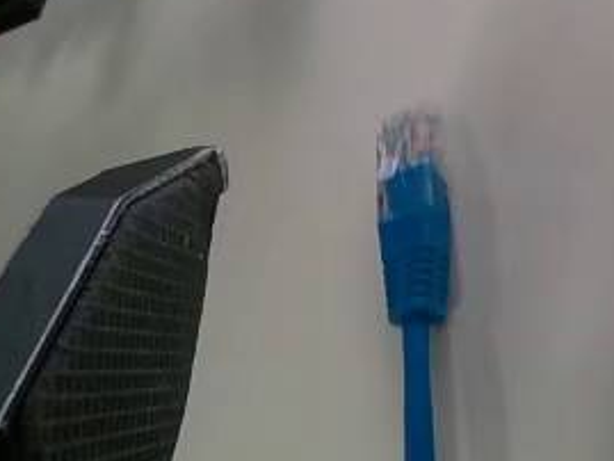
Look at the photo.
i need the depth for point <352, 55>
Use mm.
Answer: Around 208mm.
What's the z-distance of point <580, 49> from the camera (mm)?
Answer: Around 177mm.
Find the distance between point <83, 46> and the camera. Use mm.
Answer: Around 267mm.
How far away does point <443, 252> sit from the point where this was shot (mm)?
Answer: Around 173mm.
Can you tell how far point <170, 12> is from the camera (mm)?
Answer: Around 249mm.
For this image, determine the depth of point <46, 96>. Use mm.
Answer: Around 267mm.
